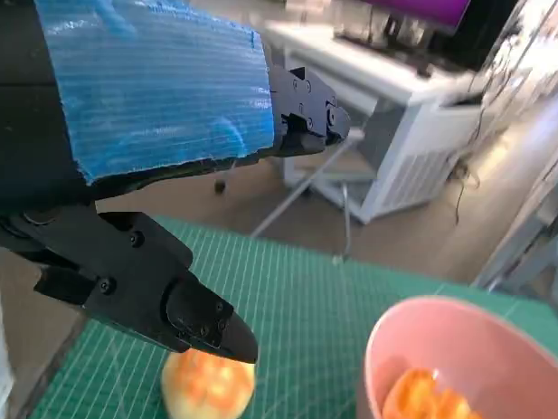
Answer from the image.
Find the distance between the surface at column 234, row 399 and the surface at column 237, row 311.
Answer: 122 mm
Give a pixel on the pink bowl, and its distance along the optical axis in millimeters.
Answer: column 460, row 354, 330 mm
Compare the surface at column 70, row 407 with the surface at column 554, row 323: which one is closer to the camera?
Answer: the surface at column 70, row 407
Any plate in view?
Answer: no
